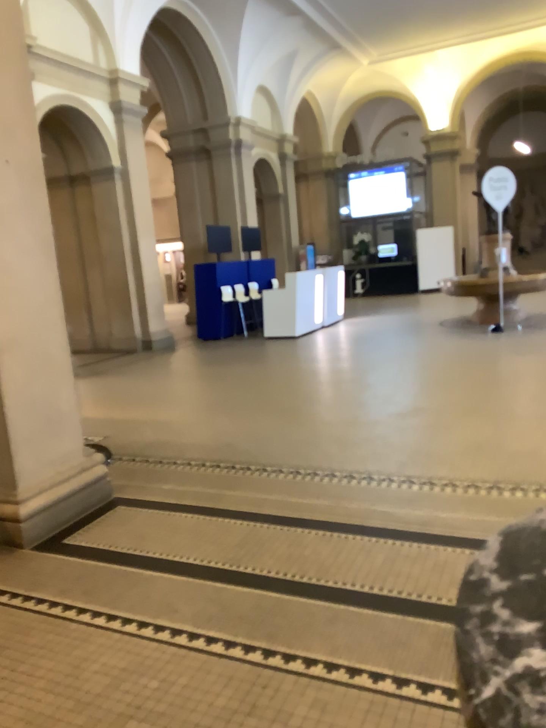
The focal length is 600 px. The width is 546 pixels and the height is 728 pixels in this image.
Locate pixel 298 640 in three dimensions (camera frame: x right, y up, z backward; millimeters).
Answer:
(100, -1054, -2230)

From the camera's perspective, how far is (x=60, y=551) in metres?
3.09

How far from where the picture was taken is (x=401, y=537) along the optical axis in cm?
295

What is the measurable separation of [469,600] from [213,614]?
7.12ft

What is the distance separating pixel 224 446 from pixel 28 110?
2.59m

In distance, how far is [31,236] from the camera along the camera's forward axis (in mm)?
3350

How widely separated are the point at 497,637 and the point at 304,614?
6.92 ft

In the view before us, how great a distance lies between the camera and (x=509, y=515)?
3078 millimetres

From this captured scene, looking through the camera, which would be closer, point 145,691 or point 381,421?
point 145,691

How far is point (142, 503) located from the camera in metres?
3.66

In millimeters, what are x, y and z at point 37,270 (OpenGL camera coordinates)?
(-1319, 482, -3375)

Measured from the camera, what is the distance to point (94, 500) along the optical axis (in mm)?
3605

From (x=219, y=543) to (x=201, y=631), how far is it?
75 cm

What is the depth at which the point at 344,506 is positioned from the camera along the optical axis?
11.3ft

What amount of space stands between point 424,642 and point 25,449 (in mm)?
2290

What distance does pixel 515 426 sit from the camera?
4.40 meters

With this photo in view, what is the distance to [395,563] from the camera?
8.89ft

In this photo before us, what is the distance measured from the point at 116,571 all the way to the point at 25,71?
274 cm

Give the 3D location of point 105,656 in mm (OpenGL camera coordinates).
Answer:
(-616, -1114, -2223)
